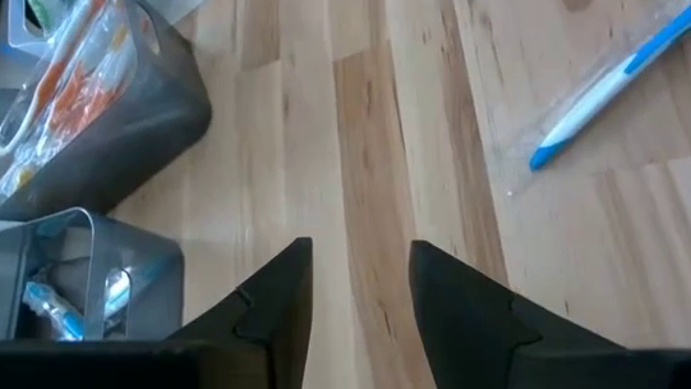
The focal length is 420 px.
The spot at <212, 297> from the spot at <142, 227>, distance (cm)? -> Close to 10.3 centimetres.
Does the camera see the spot at <583, 213> from a shorter distance than the spot at <272, 211>? -> Yes.
Please estimate how far the spot at <160, 179> lies from the spot at <400, 159>. Give it in cm. -> Roughly 21.4 centimetres.
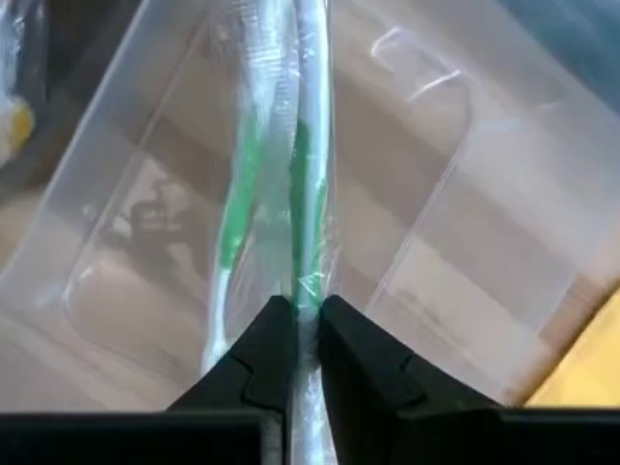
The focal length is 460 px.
The spot at <404, 396> from the spot at <219, 67>, distance (cm)? -> Close to 15.4 centimetres.
Does the camera see the spot at <383, 16> from a shorter distance than the spot at <479, 371>? -> Yes.
Please estimate how far the spot at <424, 340> lies from the spot at <383, 16>. Give it in cm. -> Roughly 14.0 centimetres.
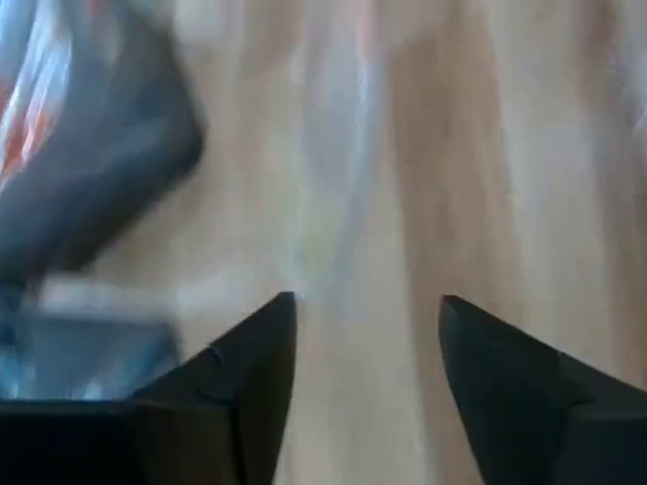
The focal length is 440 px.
The spot at <47, 173> from the spot at <198, 170>, distance (cm)? -> Close to 8.0 centimetres.
Please estimate how far the spot at <605, 255> lies from the spot at <214, 198>. Give it in cm. -> Roughly 18.6 centimetres.
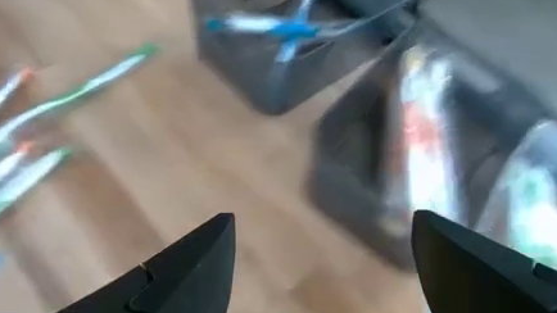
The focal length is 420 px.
The spot at <108, 227> from the spot at <552, 272>, distance (cm)? -> Close to 30.7 centimetres.
Please estimate how far the spot at <44, 184> lies from the spot at <209, 5>. Give it in cm. -> Roughly 19.9 centimetres.
